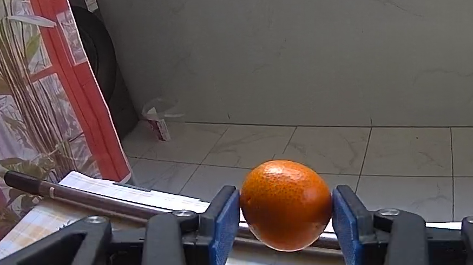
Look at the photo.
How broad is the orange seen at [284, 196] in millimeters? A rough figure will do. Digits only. 32
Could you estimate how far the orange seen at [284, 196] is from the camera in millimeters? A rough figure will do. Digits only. 130
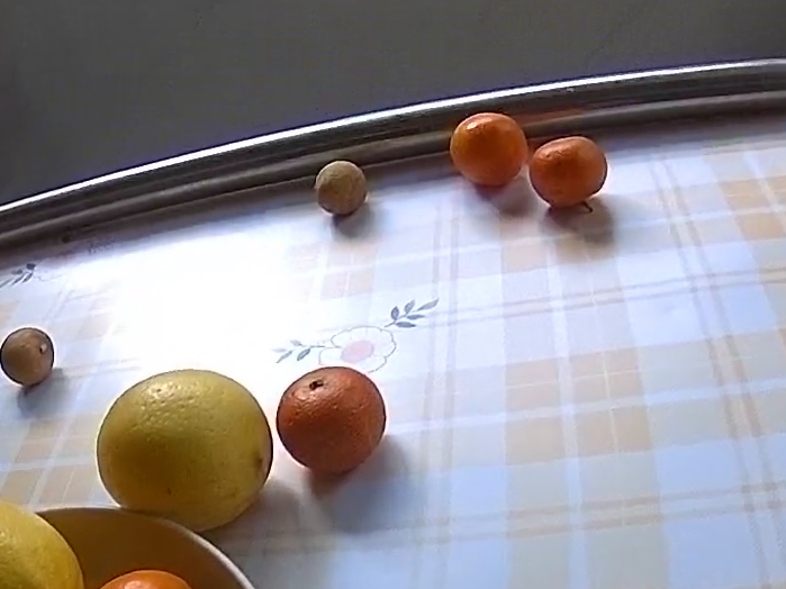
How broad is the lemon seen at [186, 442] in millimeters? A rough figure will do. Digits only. 58
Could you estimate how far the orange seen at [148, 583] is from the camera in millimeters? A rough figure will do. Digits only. 242
